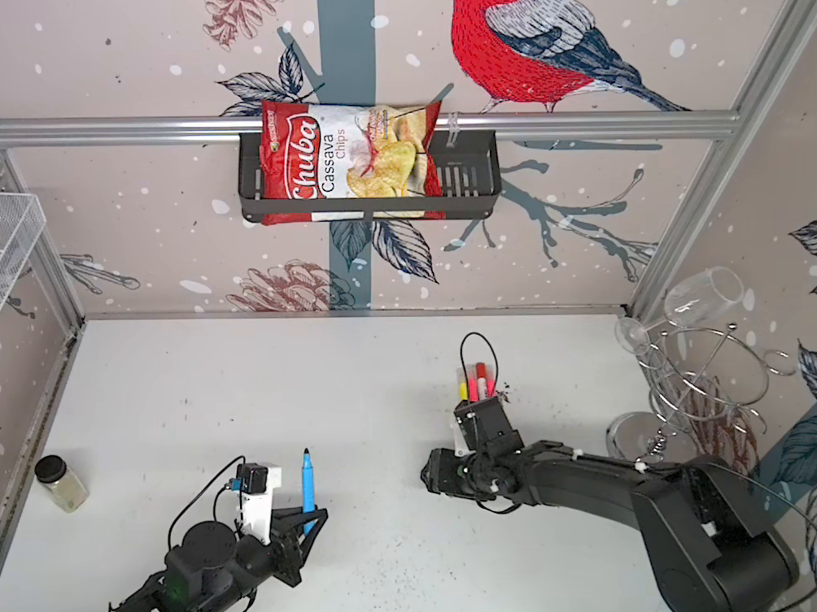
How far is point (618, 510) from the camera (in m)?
0.55
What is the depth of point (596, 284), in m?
1.22
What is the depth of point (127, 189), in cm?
106.2
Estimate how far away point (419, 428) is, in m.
1.08
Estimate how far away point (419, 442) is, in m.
1.03
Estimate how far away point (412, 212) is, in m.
0.92
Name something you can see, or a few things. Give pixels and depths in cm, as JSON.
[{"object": "red cassava chips bag", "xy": [319, 162], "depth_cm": 89.9}, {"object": "small glass spice jar", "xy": [55, 475], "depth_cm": 88.4}, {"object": "chrome glass holder stand", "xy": [708, 381], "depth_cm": 103.2}, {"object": "clear wine glass", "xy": [720, 286], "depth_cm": 82.2}]
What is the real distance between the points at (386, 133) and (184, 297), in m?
0.57
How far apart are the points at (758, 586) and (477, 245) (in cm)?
80.2
